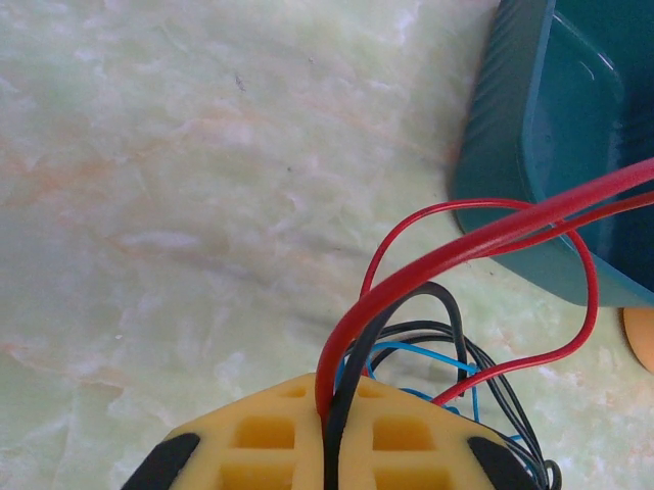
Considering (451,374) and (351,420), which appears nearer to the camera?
(351,420)

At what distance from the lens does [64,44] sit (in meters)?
0.17

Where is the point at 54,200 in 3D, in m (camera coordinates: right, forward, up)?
(-0.107, 0.157, 0.017)

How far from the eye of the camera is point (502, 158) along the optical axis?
192mm

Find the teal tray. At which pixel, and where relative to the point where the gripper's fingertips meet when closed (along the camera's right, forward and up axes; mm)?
(531, 153), offset (90, 82, 70)

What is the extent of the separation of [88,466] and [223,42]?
0.635 ft

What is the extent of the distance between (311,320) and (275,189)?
0.215ft

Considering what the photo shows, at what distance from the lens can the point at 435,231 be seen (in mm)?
232

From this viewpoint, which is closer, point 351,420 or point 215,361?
point 351,420

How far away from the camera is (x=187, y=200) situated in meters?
0.18

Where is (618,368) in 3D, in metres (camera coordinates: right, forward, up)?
(0.201, 0.275, -0.085)

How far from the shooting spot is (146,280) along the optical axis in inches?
6.49

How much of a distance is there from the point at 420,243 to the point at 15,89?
0.652ft

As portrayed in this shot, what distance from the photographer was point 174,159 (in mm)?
179

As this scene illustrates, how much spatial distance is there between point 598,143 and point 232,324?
306 mm

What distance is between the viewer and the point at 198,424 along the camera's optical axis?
6.8cm

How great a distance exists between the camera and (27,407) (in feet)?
0.46

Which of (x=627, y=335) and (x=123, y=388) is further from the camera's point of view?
(x=627, y=335)
